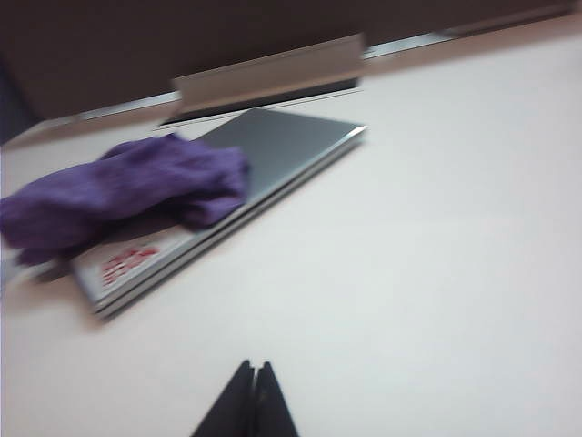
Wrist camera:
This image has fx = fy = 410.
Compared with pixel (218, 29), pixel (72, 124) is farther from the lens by 213 millimeters.
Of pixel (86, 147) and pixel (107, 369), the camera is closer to pixel (107, 369).
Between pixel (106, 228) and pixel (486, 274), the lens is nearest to pixel (486, 274).
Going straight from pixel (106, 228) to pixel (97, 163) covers 80 millimeters.
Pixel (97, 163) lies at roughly 390 millimeters from the camera.
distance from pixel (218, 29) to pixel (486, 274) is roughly 674 millimeters
